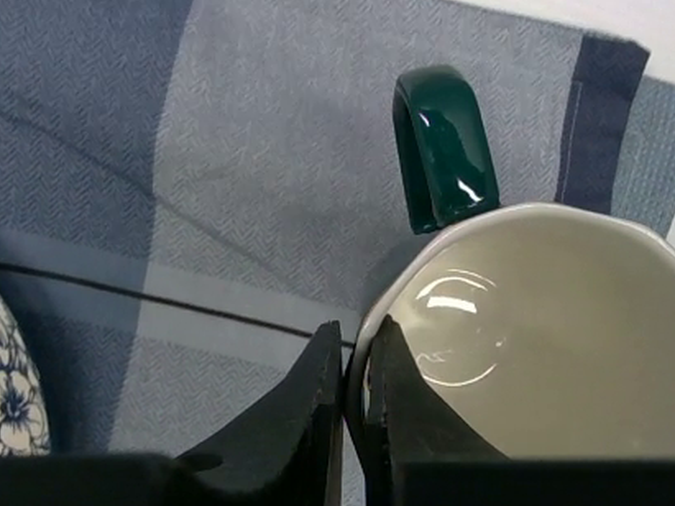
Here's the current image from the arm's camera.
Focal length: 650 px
Query: Distance from camera to pixel (160, 147) minus distance to pixel (252, 421): what is it in millimeters?
Result: 153 millimetres
Query: Compare pixel (549, 381) with pixel (444, 132): which one is closer to the camera?
Result: Pixel (444, 132)
Query: whats closer to the camera the green mug seen at (564, 344) or pixel (115, 248)
Result: The green mug seen at (564, 344)
Query: Depth to pixel (605, 314), please. Use millimeters.
Result: 167 millimetres
Query: Using depth, how far is pixel (115, 248) from the green mug seen at (564, 344) in millimeters?
Result: 163 millimetres
Query: Estimate the distance between the camera and pixel (69, 285). Use millimeters.
Result: 247 millimetres
